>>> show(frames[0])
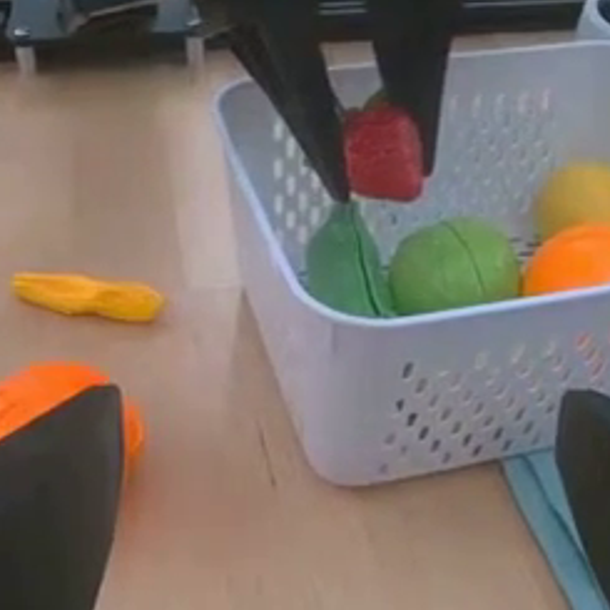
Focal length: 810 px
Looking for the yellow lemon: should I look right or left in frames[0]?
Right
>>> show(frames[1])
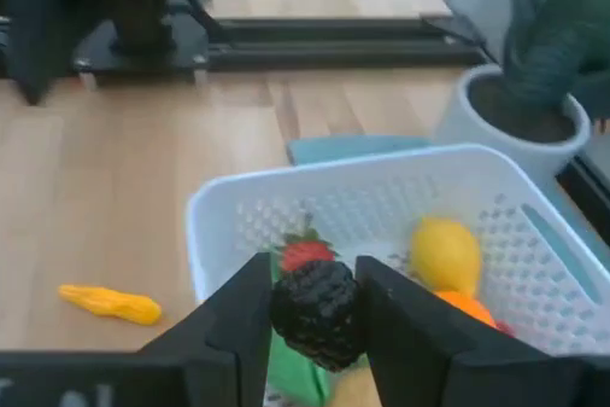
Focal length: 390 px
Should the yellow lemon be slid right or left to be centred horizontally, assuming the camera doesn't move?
Left
